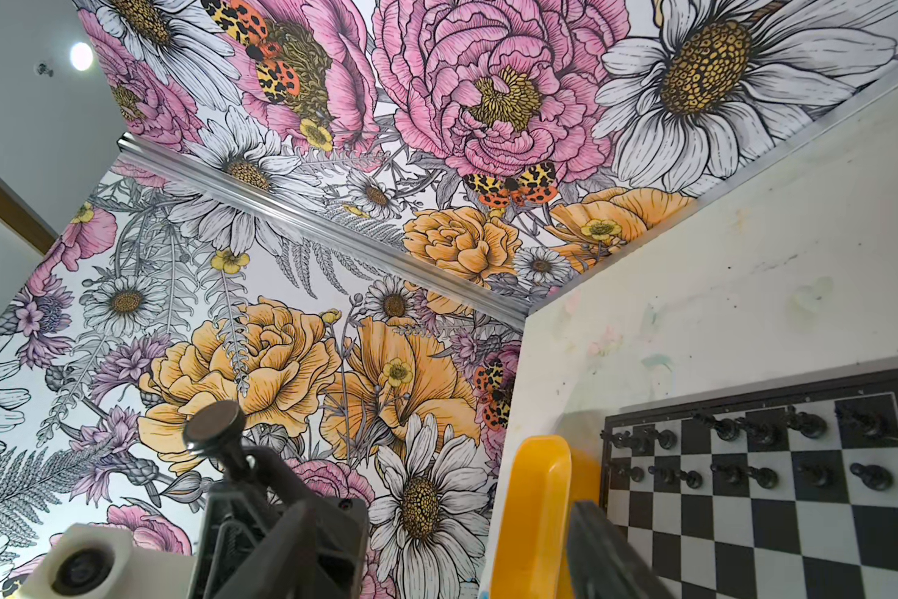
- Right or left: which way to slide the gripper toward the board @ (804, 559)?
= right
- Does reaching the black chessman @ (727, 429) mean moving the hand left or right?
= right
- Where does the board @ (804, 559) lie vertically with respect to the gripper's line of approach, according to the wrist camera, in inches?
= down by 8
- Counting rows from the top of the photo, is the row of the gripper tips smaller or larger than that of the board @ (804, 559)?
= smaller
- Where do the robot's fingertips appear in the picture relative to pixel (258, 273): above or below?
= below
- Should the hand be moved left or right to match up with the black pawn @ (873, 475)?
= right
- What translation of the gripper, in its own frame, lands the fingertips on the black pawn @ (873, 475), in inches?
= right by 12, down by 6, forward by 5
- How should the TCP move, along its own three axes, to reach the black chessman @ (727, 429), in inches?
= right by 11, down by 8, forward by 9
